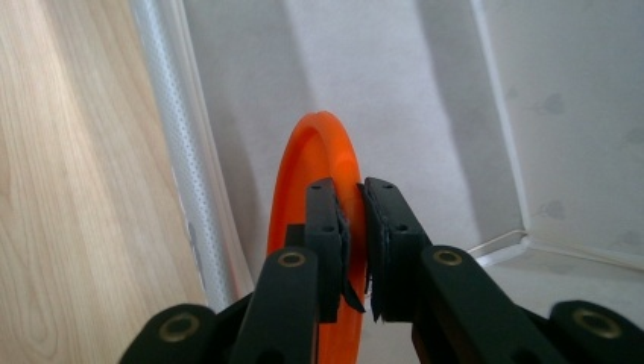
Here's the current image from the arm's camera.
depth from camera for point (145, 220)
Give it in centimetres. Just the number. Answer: 25.5
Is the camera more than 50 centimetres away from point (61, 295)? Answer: No.
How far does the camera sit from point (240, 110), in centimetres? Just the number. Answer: 27.2
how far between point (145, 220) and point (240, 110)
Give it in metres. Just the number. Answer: 0.115
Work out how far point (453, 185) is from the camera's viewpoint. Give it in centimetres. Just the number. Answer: 31.0
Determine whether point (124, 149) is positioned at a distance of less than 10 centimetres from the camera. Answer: No.
